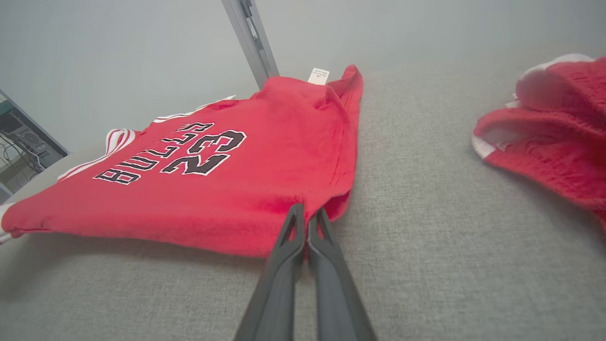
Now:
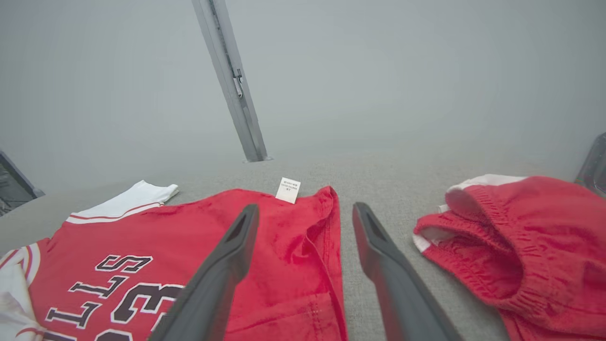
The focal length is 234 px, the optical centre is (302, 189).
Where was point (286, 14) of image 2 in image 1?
out of view
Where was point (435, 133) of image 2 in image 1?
[486, 46]
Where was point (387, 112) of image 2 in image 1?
[425, 24]
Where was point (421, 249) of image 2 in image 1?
[483, 155]
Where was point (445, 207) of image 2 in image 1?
[513, 104]
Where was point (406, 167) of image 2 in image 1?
[456, 73]
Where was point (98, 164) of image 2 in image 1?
[122, 122]
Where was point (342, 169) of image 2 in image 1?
[374, 85]
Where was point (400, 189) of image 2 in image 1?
[449, 96]
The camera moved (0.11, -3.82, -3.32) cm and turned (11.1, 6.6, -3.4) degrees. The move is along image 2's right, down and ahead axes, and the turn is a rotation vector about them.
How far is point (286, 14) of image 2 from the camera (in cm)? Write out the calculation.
In image 1: out of view, so can't triangulate
Estimated depth ~ 53.7 cm
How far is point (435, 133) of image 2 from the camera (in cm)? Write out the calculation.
In image 1: (486, 46)
Lens distortion: too large to triangulate
Estimated depth ~ 64.7 cm
